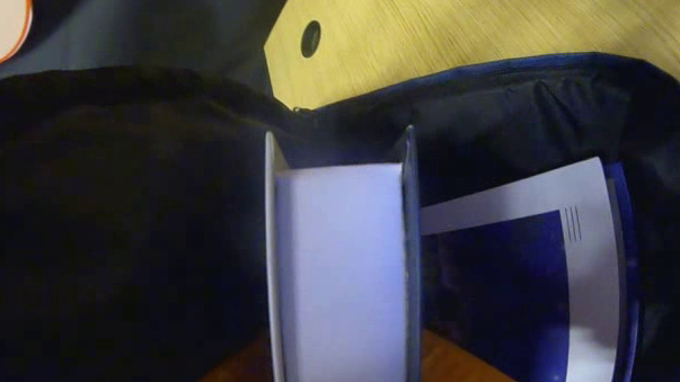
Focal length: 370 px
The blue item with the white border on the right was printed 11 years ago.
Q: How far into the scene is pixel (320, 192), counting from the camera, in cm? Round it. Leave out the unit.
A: 10
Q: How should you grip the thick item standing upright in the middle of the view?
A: Close your gripper firmly across both outer covers so that it stays shut as you lift it.
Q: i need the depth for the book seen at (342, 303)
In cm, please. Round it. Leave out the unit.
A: 9
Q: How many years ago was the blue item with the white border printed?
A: It was printed 11 years ago.
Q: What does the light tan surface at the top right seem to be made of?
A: Wood or wood laminate
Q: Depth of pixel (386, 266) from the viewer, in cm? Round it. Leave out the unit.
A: 9
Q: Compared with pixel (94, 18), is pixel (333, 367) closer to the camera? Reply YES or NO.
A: YES
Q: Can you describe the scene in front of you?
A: A thick, book-like item with pale page edges stands upright in the middle, against what looks like an open black fabric bag. To its right is a dark blue item with a white border, like a book or booklet. A light tan surface with a dark round spot is at the top right, and part of a pale object with an orange edge shows in the top left corner.
